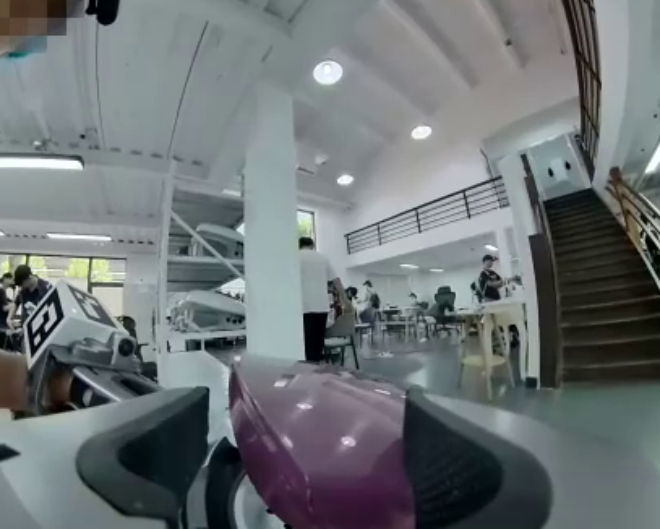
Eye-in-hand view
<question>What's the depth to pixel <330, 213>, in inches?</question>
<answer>Looks like 327in.</answer>
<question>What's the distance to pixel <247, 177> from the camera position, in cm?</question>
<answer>Roughly 145cm from the viewpoint.</answer>
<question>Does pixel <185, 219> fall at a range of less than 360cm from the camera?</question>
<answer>yes</answer>
